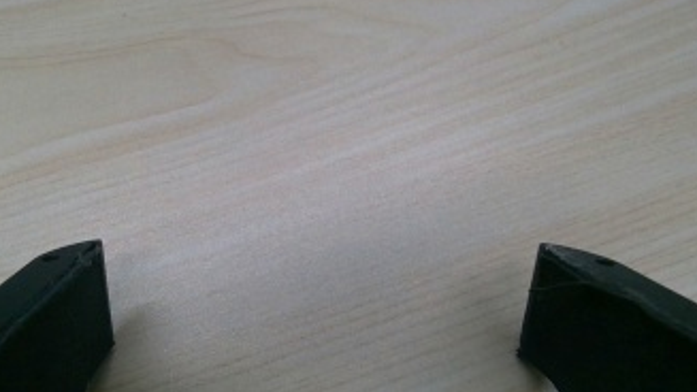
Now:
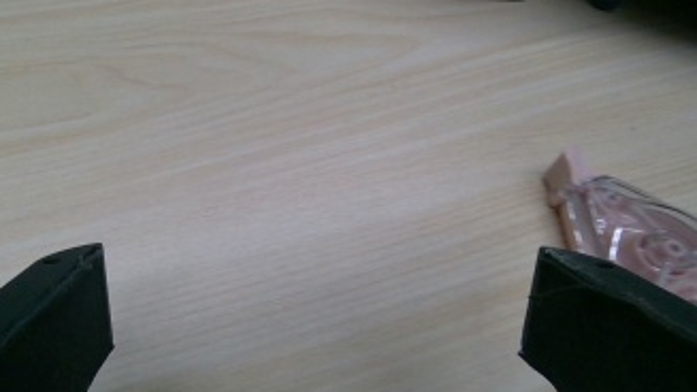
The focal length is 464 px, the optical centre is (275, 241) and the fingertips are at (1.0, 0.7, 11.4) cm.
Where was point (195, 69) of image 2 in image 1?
[320, 37]
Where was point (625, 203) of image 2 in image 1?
out of view
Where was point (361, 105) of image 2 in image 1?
[528, 69]
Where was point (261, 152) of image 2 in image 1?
[419, 133]
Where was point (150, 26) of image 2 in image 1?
out of view
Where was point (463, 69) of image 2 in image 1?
[646, 15]
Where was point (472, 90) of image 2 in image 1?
[662, 41]
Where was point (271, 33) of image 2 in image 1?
out of view
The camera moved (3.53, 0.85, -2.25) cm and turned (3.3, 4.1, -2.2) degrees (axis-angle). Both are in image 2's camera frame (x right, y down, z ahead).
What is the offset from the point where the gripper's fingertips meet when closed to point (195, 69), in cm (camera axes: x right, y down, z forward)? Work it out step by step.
Match in image 1: (320, 37)
Lens distortion: small
Corrected for the turn = (320, 37) rotated by (-3.3, -4.1, 2.2) degrees = (293, 70)
Parallax in x = 293 − 195 = 98 px
Pixels from centre = 293 − 275 = 18 px
Depth = (focal length × move right − pixels from centre × move ahead) / parallax = (464 × 3.53 − 18 × (-2.25)) / 98 = (1637.92 − (-40.5)) / 98 = 1678.42 / 98 = 17.1 cm
Right of the camera = (x − centre x) × depth / focal length = (195 − 275) × 17.1 / 464 = -2.9 cm
Down from the camera = (y − centre y) × depth / focal length = (69 − 241) × 17.1 / 464 = -6.3 cm
From the fingertips = (right, down, depth) − fingertips = (-2.9, -6.3, 17.1) − (1.0, 0.7, 11.4) = (-3.9, -7.0, 5.7) cm
Is that point where the fingertips would close? no
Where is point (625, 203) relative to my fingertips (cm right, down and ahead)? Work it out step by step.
Match in image 1: out of view, so can't triangulate
Depth ≈ 13.5 cm
Right of the camera = (x − centre x) × depth / focal length = (625 − 275) × 13.5 / 464 = 10.2 cm
Down from the camera = (y − centre y) × depth / focal length = (203 − 241) × 13.5 / 464 = -1.1 cm
From the fingertips = (right, down, depth) − fingertips = (10.2, -1.1, 13.5) − (1.0, 0.7, 11.4) = (9.2, -1.8, 2.1) cm
Is that point where the fingertips would close? no
